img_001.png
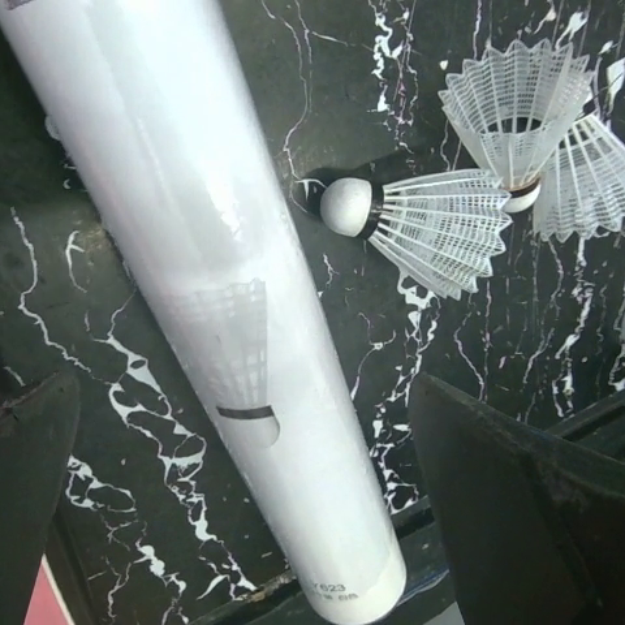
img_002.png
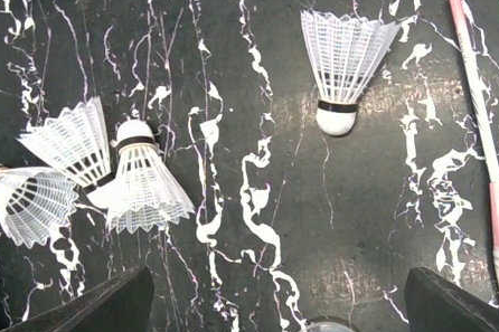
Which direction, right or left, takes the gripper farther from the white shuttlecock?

left

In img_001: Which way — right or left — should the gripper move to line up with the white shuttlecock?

right

